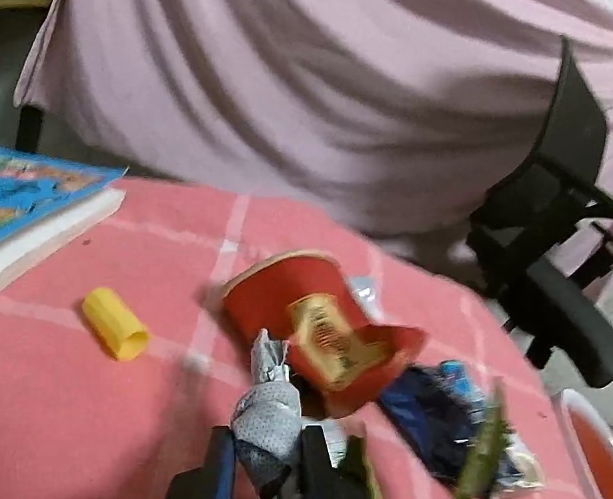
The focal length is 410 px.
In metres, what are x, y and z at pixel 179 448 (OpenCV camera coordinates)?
(-0.045, 0.069, 0.127)

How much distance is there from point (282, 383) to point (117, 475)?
6.4 cm

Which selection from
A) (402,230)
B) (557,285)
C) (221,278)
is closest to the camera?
(221,278)

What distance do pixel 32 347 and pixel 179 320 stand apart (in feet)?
0.23

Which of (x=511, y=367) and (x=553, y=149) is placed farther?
(x=553, y=149)

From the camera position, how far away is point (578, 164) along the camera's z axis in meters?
0.86

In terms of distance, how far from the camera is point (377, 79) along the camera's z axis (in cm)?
89.1

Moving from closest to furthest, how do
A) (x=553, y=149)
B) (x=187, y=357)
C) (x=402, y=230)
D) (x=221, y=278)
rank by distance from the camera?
(x=187, y=357)
(x=221, y=278)
(x=553, y=149)
(x=402, y=230)

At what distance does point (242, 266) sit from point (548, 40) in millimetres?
1089

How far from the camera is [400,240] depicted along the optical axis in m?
1.12

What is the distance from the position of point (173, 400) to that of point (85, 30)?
2.983 feet

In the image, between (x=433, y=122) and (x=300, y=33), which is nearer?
(x=300, y=33)

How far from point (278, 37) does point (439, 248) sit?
0.70m

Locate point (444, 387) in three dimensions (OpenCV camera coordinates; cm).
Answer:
(8.3, 7.7, 22.2)

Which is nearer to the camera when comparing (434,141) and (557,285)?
(557,285)

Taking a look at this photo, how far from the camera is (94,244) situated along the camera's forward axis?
0.20m

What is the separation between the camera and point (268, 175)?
1.00 metres

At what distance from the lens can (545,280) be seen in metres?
0.75

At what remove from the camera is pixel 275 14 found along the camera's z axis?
80.3 cm

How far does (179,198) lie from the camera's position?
290 mm

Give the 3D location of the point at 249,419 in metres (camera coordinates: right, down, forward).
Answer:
(-0.016, 0.047, 0.107)

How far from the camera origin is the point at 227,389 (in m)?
0.16

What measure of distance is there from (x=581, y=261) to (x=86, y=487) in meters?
1.42
